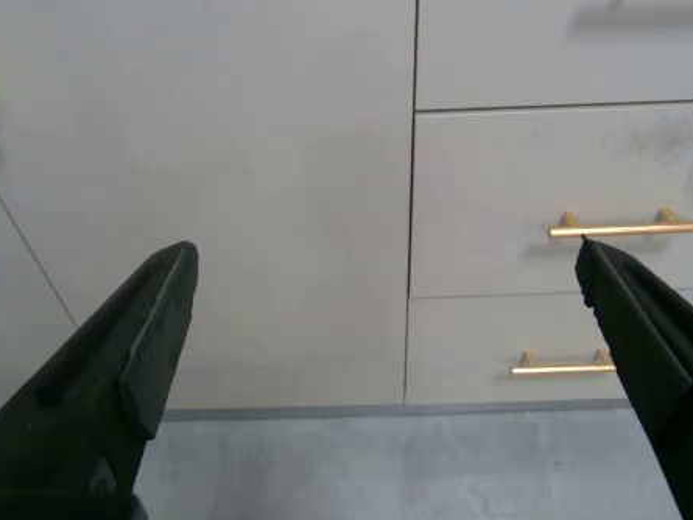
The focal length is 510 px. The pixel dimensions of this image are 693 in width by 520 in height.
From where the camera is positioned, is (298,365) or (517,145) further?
(298,365)

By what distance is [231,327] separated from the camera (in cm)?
66.1

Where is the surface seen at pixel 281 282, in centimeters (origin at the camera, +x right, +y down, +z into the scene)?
(-7.7, 2.7, 59.8)

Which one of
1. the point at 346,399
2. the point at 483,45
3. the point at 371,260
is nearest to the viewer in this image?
the point at 483,45

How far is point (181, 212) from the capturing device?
0.53m

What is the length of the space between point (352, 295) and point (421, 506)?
34.6cm

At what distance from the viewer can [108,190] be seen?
503 mm

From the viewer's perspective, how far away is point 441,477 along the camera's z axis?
75.1 centimetres

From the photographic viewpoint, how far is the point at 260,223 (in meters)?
0.54

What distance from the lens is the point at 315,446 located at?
79.4cm

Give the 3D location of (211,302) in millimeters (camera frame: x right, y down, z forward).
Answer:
(-166, 53, 621)

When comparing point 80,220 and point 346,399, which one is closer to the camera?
point 80,220

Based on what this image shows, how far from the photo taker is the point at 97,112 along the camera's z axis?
17.66 inches

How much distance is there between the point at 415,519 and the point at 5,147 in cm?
66.9

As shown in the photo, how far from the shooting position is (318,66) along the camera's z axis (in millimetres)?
428

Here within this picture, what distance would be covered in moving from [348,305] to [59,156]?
0.34 metres

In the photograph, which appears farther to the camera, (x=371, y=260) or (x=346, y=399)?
(x=346, y=399)

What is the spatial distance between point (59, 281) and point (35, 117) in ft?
0.71

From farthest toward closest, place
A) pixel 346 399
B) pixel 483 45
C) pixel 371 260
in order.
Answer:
pixel 346 399, pixel 371 260, pixel 483 45

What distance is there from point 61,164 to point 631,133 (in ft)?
1.74

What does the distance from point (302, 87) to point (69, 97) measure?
20.0 centimetres

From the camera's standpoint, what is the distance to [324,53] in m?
0.42

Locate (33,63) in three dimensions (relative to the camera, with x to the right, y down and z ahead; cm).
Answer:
(-25.6, -16.1, 41.6)
